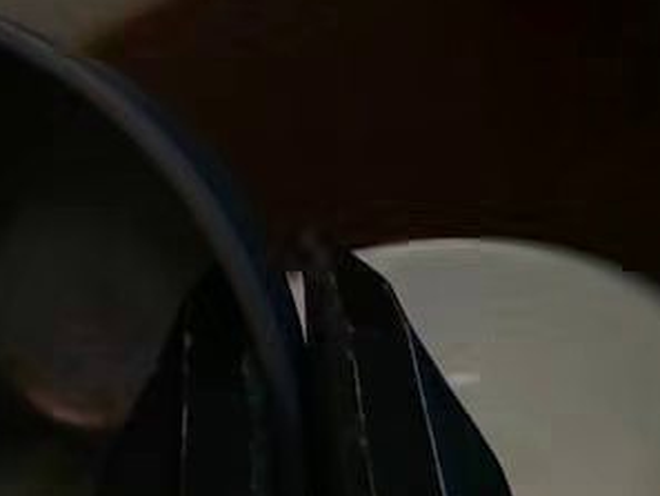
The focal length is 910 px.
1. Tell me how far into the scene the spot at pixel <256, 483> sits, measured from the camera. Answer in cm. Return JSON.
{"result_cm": 7.3}
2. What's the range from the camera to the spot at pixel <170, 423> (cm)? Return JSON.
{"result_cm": 7.6}
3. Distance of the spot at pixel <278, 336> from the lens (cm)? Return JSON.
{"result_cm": 8.3}
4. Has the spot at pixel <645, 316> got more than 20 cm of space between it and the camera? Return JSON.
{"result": true}
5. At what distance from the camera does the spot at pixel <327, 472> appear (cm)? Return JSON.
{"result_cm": 7.6}
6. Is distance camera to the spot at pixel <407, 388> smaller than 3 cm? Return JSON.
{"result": false}
